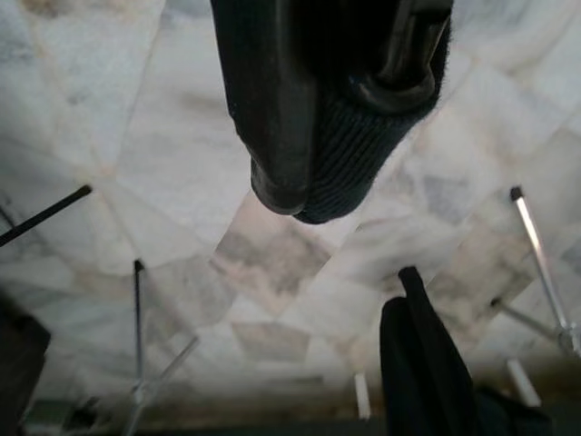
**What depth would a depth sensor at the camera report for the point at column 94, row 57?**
72.6 cm

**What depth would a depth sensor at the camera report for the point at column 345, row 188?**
7.4 cm

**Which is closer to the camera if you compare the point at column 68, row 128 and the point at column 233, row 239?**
The point at column 68, row 128

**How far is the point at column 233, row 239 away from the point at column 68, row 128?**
47.1 cm

